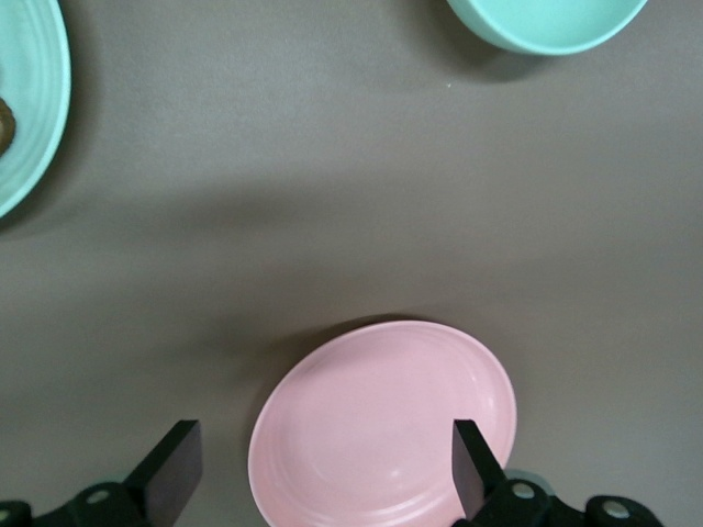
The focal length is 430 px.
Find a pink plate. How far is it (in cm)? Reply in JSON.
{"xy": [349, 449], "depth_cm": 31.8}
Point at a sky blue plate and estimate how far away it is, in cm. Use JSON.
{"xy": [35, 60], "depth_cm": 20.3}
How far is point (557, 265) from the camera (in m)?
0.32
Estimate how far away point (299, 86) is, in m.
0.24
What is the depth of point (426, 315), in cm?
30.6
